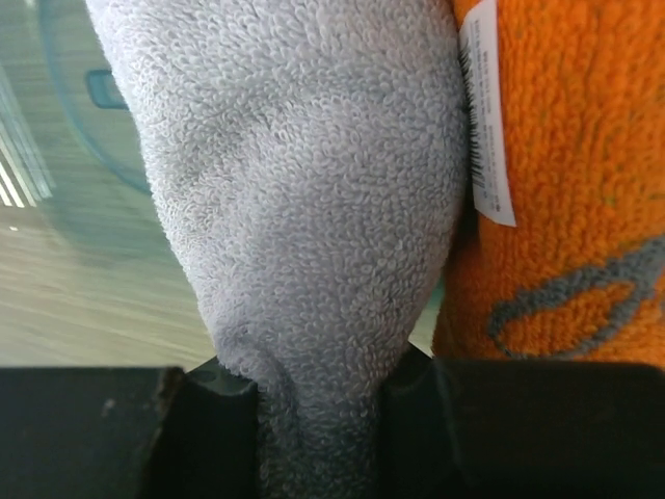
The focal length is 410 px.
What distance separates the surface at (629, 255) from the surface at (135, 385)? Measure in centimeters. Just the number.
6.8
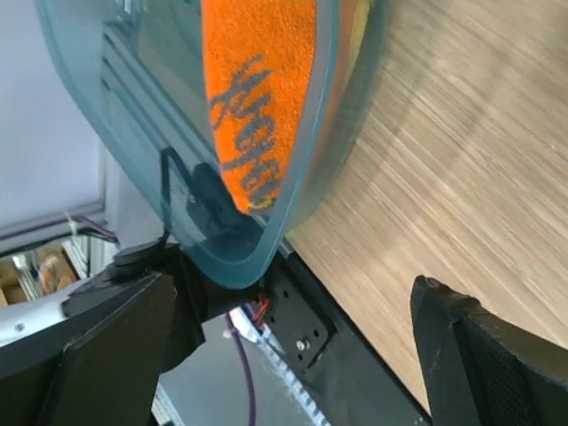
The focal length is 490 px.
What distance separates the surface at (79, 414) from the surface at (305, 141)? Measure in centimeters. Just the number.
16.2
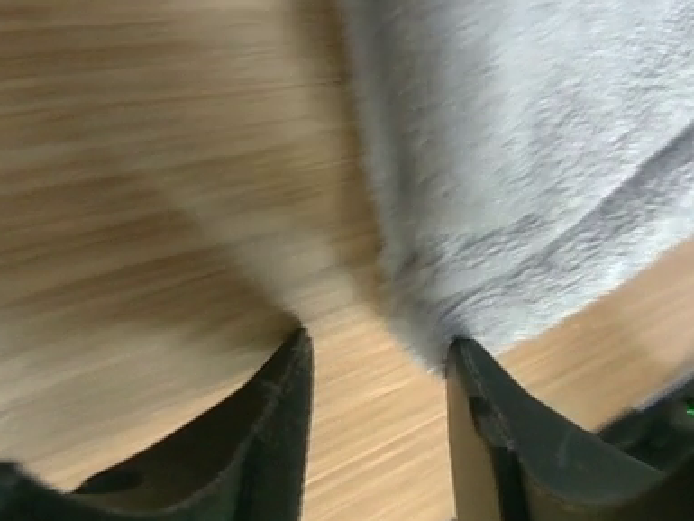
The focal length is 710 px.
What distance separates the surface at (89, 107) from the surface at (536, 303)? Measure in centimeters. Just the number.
10.3
